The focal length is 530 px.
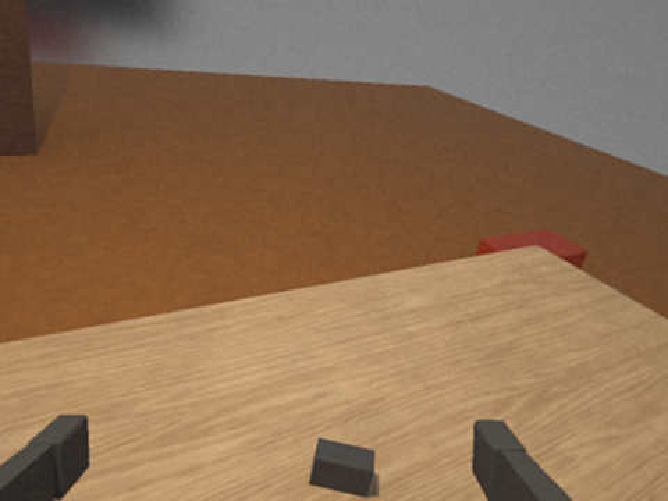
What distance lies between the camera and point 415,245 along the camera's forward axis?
2.299 metres

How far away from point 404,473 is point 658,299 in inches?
91.03

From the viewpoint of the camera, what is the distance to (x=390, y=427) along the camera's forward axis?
39.8 cm

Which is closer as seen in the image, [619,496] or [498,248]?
[619,496]

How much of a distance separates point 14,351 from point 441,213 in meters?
2.446

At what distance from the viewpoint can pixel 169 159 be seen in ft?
8.743

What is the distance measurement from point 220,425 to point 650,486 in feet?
1.034

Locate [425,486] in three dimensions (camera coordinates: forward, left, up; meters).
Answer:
(0.357, -0.061, -0.157)

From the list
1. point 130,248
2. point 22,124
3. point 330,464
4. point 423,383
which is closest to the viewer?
point 330,464

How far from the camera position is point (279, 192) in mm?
2542

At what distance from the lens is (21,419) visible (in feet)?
1.112

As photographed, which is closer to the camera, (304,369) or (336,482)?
(336,482)

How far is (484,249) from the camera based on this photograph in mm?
1645

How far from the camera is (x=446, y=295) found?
590 mm

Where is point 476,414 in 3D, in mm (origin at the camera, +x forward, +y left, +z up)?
(430, -114, -131)

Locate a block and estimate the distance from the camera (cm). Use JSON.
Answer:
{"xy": [343, 468], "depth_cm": 33.0}

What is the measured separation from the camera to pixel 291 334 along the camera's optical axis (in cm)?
47.5

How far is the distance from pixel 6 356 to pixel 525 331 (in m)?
0.470
